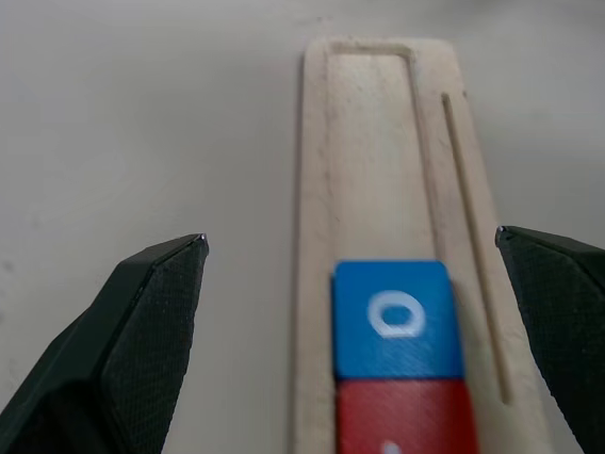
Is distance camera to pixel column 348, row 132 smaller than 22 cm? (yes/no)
Yes
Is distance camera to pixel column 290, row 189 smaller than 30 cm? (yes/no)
Yes
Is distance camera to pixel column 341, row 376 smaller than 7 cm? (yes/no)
No
